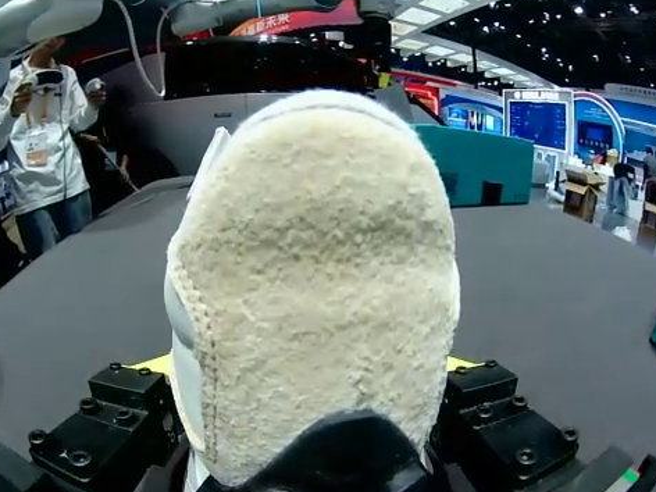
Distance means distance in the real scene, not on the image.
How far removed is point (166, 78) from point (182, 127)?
514 mm

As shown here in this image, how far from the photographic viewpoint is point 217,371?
0.169 feet

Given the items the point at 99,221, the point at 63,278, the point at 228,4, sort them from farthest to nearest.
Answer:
the point at 228,4 > the point at 99,221 > the point at 63,278

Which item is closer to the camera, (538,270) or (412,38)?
(538,270)

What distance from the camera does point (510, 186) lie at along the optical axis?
1.679ft

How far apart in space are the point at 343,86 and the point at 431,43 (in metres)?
4.544

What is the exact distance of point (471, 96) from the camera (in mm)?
5436

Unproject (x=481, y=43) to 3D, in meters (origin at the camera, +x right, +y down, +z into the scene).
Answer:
(3.516, -4.426, 4.735)

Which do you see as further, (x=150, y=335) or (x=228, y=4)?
(x=228, y=4)

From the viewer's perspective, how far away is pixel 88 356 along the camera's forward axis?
0.134 metres

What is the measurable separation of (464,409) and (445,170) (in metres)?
0.453

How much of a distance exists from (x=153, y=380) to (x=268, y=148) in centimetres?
7.2

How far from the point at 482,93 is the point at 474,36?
4.499 ft

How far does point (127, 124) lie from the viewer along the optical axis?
6.600 feet

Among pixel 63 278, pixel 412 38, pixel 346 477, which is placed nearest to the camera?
pixel 346 477

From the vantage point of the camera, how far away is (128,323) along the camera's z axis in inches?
6.84

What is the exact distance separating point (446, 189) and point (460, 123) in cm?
627.2

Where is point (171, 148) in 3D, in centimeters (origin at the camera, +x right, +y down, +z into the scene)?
(-134.9, -86.2, 221.2)

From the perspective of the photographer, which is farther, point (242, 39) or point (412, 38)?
point (412, 38)

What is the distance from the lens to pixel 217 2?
1.690 ft

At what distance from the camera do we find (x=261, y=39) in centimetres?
208.4

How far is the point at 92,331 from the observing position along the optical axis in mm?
157

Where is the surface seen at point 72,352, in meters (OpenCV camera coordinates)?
(-0.169, 0.073, 0.133)
